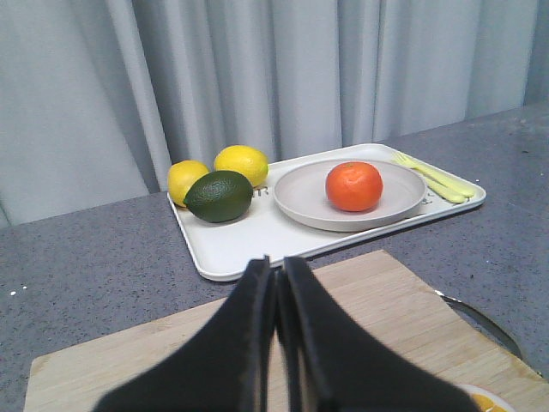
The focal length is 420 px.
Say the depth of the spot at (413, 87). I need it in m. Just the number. 0.812
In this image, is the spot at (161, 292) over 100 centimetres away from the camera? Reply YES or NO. NO
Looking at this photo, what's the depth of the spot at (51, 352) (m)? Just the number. 0.361
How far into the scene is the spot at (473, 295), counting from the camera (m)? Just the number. 0.378
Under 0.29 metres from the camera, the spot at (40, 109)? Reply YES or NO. NO
